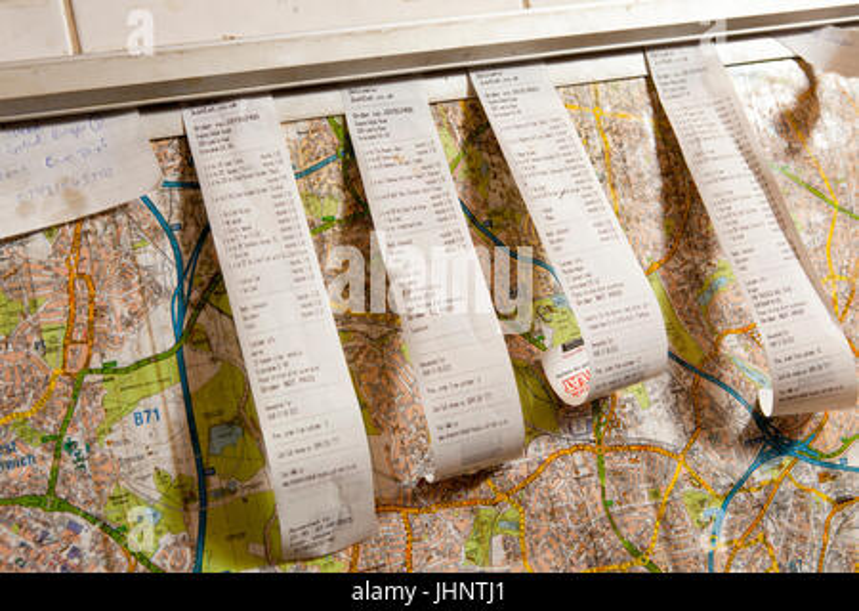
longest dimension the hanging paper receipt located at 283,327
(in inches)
11.4 inches
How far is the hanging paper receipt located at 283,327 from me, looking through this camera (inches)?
26.1 inches
